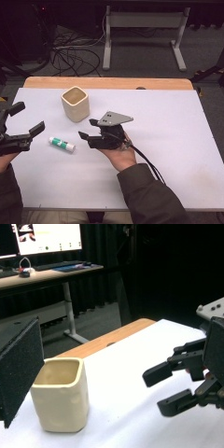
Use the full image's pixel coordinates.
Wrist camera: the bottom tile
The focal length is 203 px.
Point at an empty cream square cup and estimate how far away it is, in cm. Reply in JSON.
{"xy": [61, 394], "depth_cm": 30.4}
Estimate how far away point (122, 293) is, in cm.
170.1
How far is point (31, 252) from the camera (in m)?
1.615
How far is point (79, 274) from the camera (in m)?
1.360
